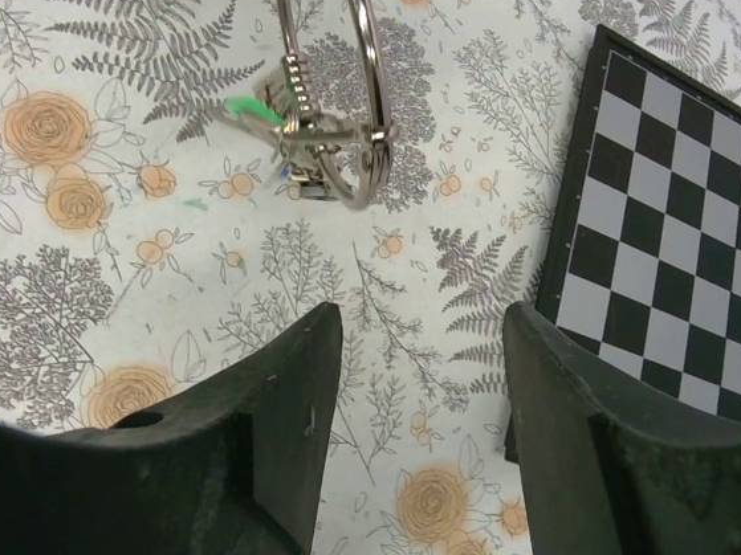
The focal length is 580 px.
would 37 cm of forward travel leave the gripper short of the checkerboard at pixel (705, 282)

No

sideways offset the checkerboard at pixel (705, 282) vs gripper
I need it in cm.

right by 20.7

